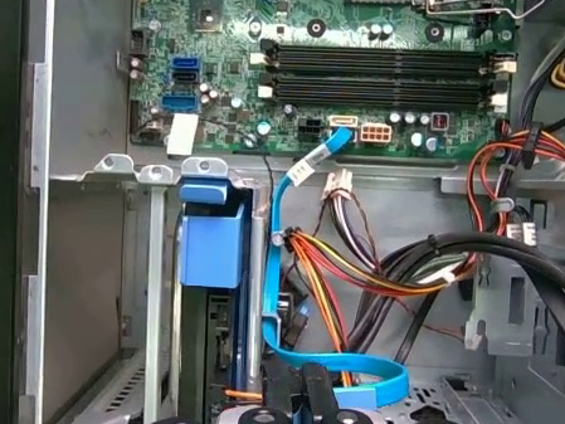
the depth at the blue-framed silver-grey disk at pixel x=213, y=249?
Depth: 18.5cm.
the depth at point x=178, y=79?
Depth: 31.3cm.
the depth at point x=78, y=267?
Depth: 26.0cm.
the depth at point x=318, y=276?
Depth: 27.4cm.
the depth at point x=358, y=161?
Depth: 32.8cm.
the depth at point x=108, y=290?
Depth: 30.9cm.
